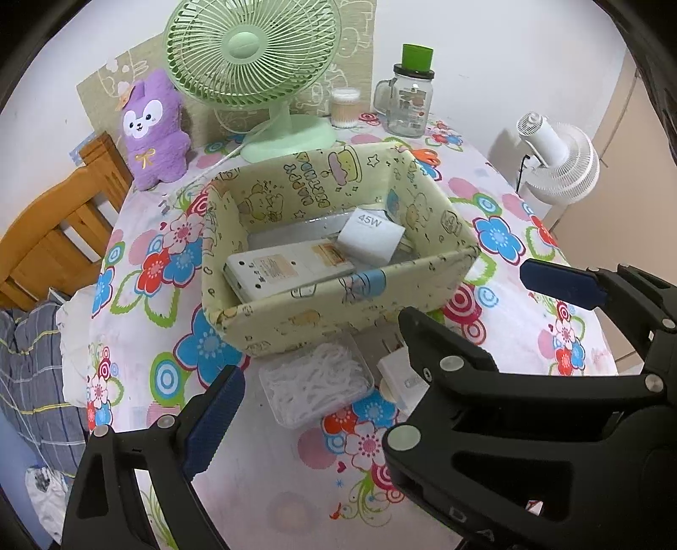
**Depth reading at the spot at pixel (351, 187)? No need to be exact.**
26 centimetres

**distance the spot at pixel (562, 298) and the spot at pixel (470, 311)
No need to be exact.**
15 centimetres

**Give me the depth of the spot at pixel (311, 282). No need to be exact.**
20 centimetres

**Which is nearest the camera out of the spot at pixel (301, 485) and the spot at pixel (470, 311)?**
the spot at pixel (301, 485)

